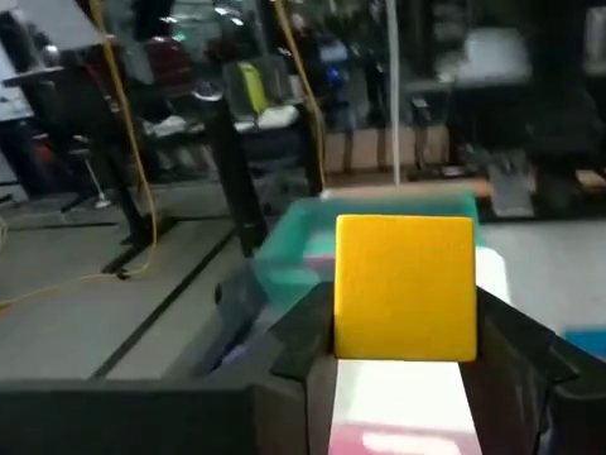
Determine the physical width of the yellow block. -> 30 mm.
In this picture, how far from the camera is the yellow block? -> 86 mm.
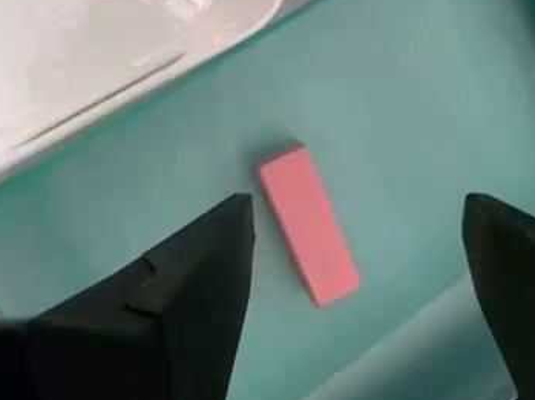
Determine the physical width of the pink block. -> 24 mm.
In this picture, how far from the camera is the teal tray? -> 257 mm.
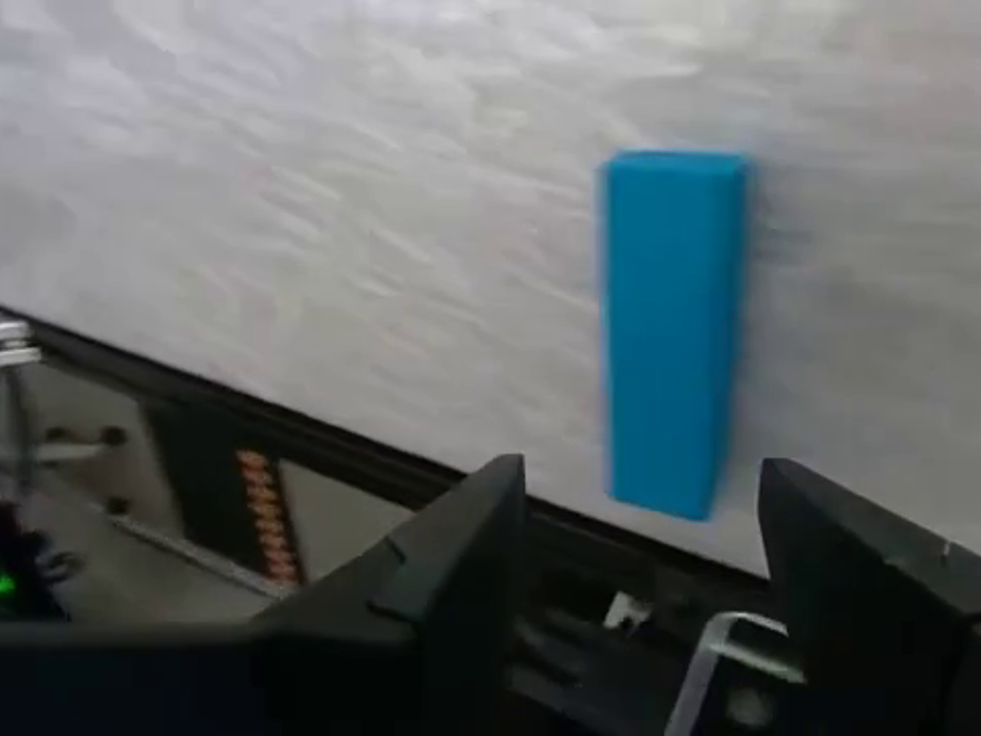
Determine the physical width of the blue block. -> 28 mm.
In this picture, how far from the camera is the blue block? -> 129 mm.
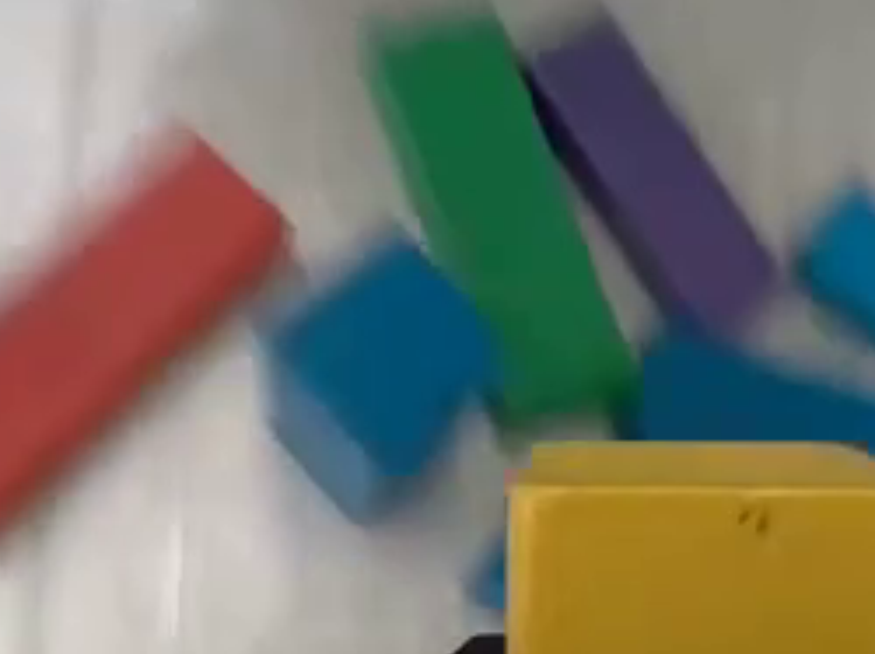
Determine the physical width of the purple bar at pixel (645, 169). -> 27 mm.
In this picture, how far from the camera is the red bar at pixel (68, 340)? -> 214 mm.
